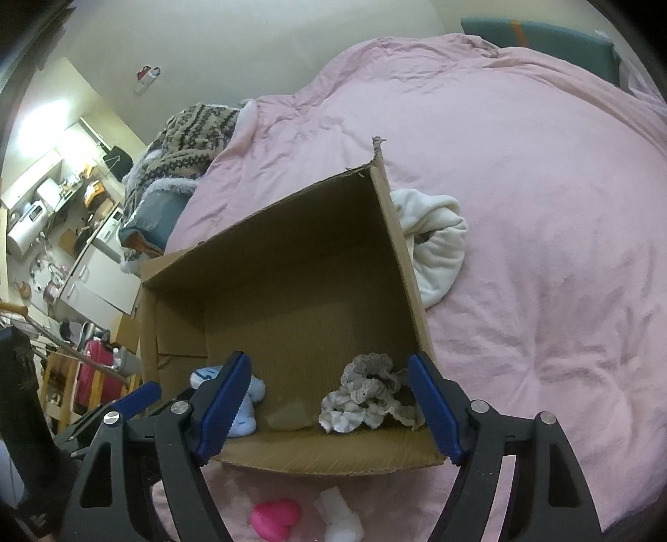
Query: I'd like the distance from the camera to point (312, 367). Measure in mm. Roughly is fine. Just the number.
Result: 246
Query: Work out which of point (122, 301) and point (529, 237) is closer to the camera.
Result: point (529, 237)
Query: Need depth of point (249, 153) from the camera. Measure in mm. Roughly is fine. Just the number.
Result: 810
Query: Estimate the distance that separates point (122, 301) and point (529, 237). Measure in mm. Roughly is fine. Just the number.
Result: 2983
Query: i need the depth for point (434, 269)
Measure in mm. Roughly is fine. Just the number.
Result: 243
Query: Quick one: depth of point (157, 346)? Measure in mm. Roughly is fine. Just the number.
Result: 246
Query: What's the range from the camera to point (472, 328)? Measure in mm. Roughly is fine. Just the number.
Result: 208
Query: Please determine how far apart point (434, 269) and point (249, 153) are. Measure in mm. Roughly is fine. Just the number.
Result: 843
